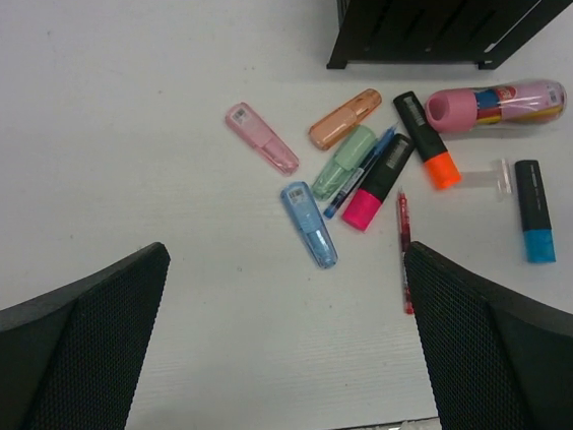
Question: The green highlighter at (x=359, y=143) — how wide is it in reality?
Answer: I'd put it at 2.4 centimetres.

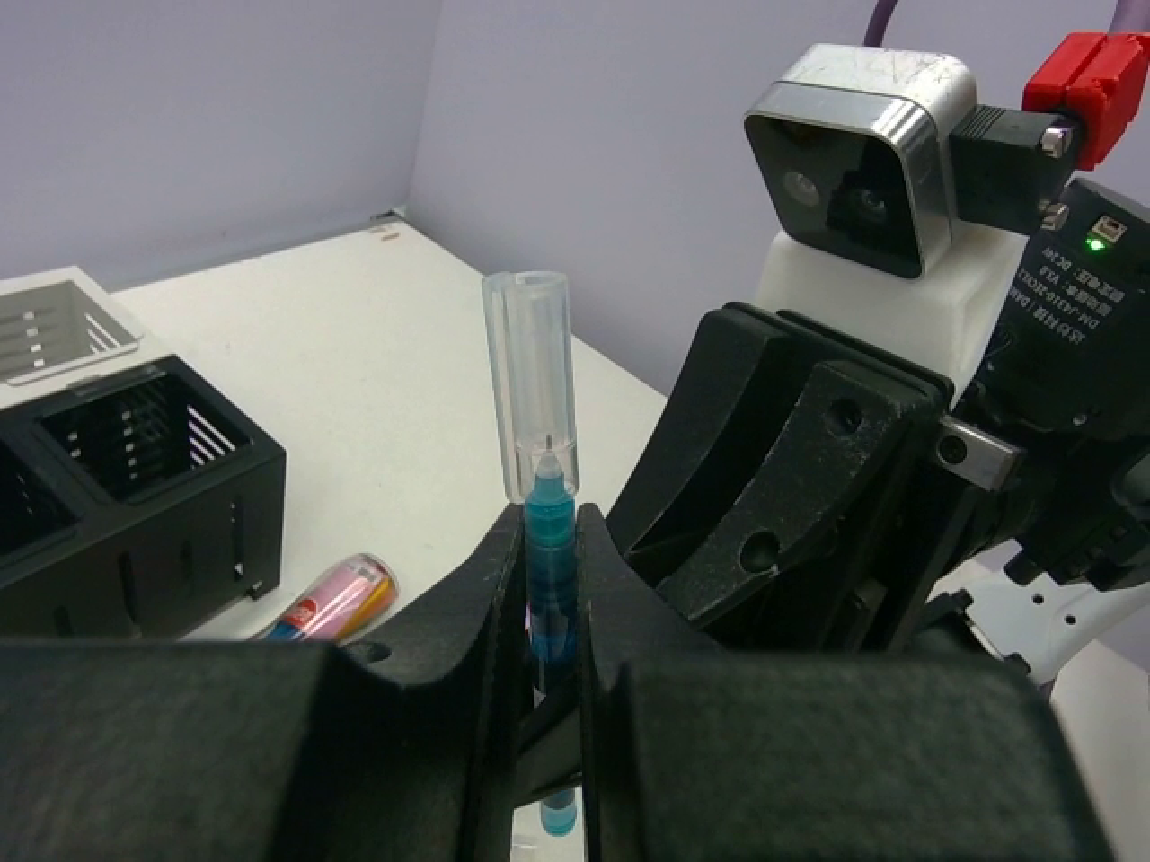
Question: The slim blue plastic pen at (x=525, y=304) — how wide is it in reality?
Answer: I'd put it at 1.3 centimetres.

